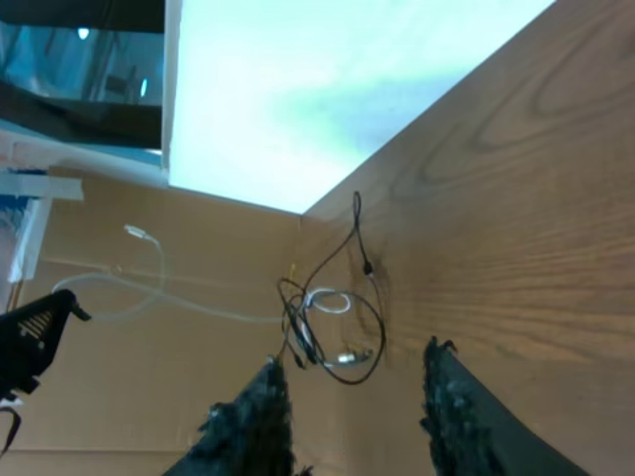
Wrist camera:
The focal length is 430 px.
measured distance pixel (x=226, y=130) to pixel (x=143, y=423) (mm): 671
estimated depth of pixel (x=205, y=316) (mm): 1057
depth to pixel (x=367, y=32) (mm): 497
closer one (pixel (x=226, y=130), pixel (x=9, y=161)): pixel (x=226, y=130)
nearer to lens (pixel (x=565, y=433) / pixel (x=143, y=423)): pixel (x=565, y=433)
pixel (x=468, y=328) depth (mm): 448
